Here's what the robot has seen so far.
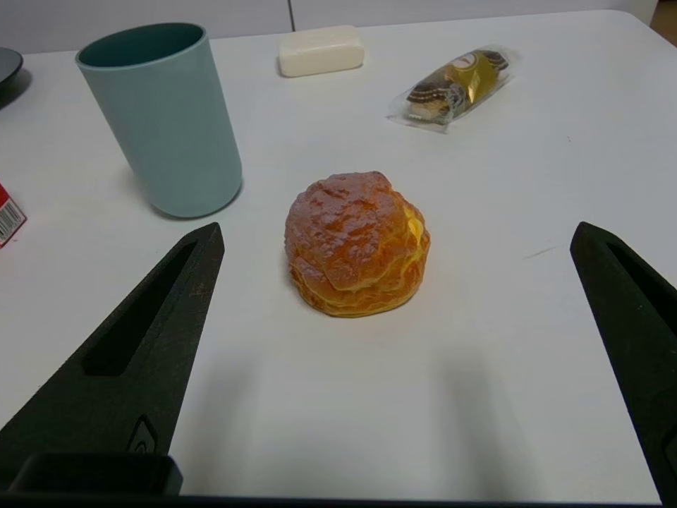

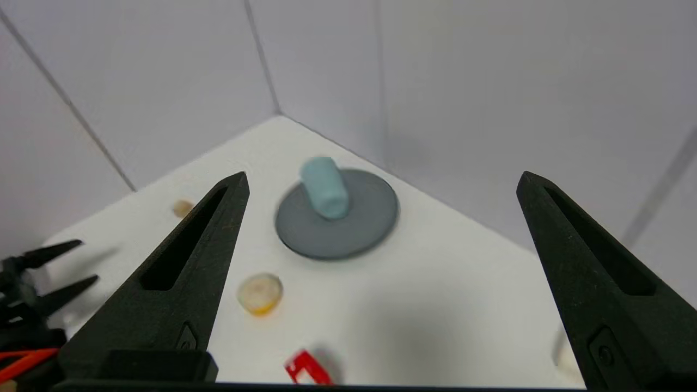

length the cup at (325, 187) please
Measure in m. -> About 0.126 m
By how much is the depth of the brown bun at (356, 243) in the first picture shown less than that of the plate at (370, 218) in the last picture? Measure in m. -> 0.459 m
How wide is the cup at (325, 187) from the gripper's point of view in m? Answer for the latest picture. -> About 0.070 m
